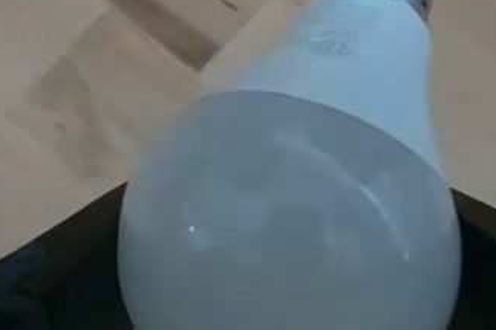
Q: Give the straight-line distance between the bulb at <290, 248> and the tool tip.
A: 3.9 cm.
